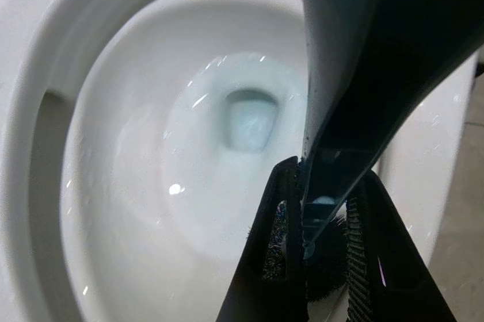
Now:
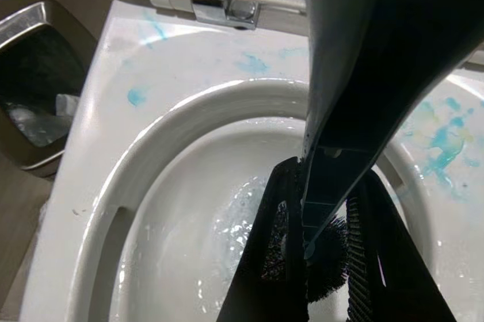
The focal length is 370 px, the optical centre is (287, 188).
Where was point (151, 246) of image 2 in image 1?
[101, 136]
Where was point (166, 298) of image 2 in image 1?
[126, 192]
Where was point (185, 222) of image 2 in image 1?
[139, 115]
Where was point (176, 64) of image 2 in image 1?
out of view
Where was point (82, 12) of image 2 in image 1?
out of view
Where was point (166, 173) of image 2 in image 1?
[107, 57]
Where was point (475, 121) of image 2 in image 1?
out of view
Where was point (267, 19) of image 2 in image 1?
out of view
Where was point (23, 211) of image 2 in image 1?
out of view
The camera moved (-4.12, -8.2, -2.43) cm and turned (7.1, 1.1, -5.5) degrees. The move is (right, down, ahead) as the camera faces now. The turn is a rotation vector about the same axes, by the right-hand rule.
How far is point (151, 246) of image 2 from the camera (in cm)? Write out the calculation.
Match in image 1: (101, 136)
Lens distortion: small
With the camera's turn undone = (101, 136) rotated by (-7.1, -1.1, 5.5) degrees = (98, 164)
Parallax in y = 164 - 246 = -82 px
Pixels from centre = 164 - 188 = -24 px
Depth = (focal length * move down - pixels from centre * move ahead) / parallax = (370 * (-8.2) - (-24) * (-2.43)) / (-82) = (-3034 - 58.32) / (-82) = -3092.32 / (-82) = 37.7 cm
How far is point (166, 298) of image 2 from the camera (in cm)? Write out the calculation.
Match in image 1: (126, 192)
Lens distortion: small
With the camera's turn undone = (126, 192) rotated by (-7.1, -1.1, 5.5) degrees = (115, 222)
Parallax in y = 222 - 298 = -76 px
Pixels from centre = 222 - 188 = 34 px
Depth = (focal length * move down - pixels from centre * move ahead) / parallax = (370 * (-8.2) - 34 * (-2.43)) / (-76) = (-3034 - (-82.62)) / (-76) = -2951.38 / (-76) = 38.8 cm
